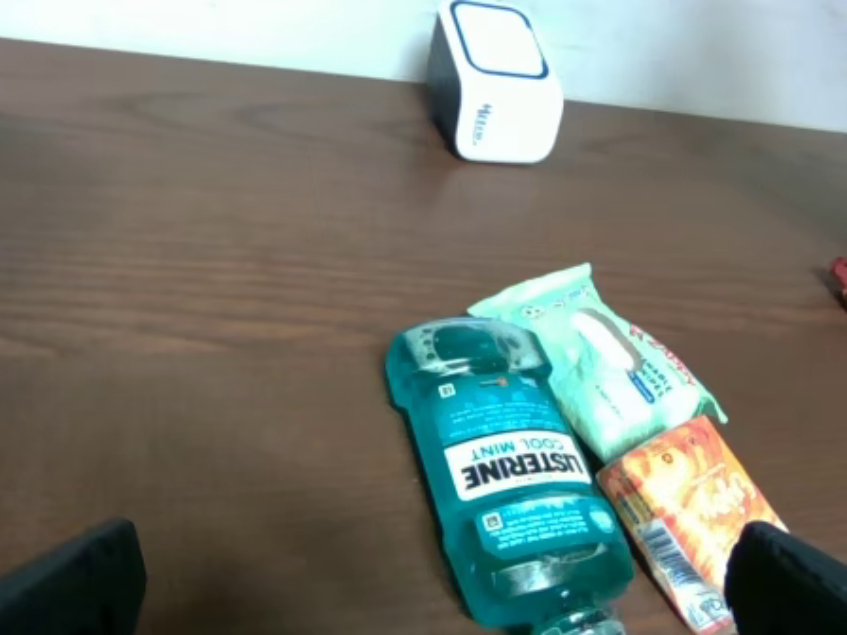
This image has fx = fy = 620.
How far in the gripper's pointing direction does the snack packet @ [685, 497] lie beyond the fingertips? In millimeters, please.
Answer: Approximately 116 millimeters
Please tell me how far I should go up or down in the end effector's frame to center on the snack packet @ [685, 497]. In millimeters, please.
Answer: Down by 87 millimeters
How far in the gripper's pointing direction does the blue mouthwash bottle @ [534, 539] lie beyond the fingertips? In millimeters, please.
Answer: Approximately 89 millimeters
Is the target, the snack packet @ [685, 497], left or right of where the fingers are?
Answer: Right
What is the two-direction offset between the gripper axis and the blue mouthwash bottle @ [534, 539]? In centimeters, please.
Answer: Right by 3.6 centimeters / down by 8.2 centimeters
